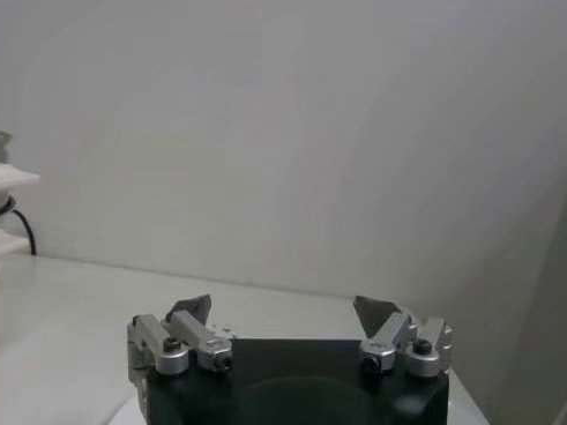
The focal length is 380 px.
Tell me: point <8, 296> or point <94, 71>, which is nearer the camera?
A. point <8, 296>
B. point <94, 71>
A. point <8, 296>
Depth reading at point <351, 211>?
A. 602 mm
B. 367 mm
A. 602 mm
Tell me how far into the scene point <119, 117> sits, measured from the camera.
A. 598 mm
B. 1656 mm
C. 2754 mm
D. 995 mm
A. 598 mm
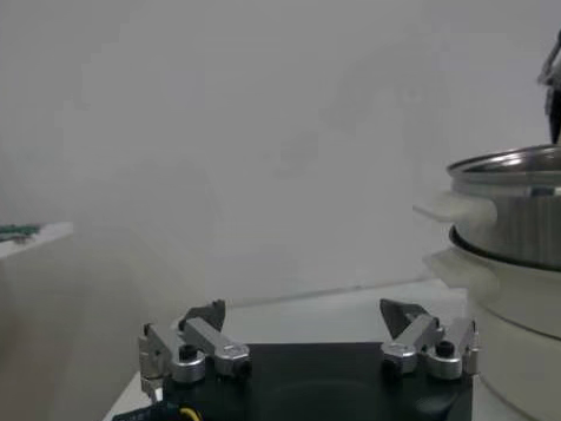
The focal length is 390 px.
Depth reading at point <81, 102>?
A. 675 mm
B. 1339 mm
A. 675 mm
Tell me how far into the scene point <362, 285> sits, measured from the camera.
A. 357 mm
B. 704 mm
B. 704 mm
